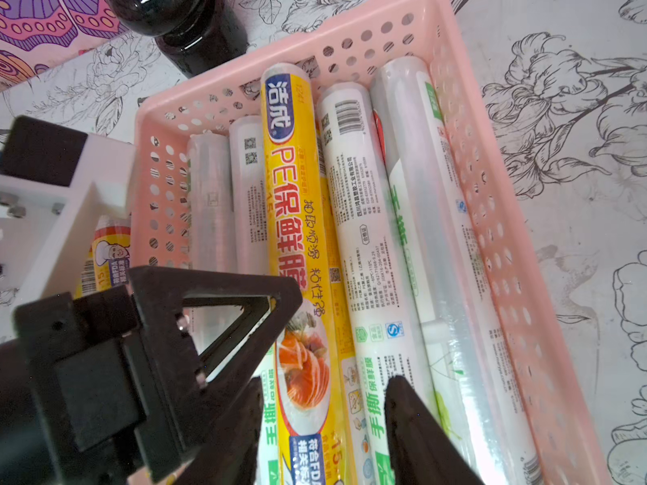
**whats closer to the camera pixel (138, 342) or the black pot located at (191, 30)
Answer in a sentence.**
The nearer to the camera, of pixel (138, 342) and the black pot located at (191, 30), is pixel (138, 342).

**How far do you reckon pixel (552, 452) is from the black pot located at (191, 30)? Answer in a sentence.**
The vector from pixel (552, 452) to the black pot located at (191, 30) has a length of 41.7 cm.

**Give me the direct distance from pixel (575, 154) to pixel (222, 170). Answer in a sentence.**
The straight-line distance between pixel (575, 154) and pixel (222, 170) is 28.8 cm.

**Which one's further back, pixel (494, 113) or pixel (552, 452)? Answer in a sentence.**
Of the pair pixel (494, 113) and pixel (552, 452), the one farther out is pixel (494, 113).

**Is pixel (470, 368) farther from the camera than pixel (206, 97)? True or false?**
False.

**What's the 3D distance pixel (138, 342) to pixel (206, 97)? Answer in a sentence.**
The Euclidean distance from pixel (138, 342) to pixel (206, 97) measures 20.5 cm.

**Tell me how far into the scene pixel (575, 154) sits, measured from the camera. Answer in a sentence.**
Pixel (575, 154) is at a depth of 20.5 cm.

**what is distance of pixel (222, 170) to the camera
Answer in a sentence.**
From where the picture was taken, pixel (222, 170) is about 25.0 cm away.

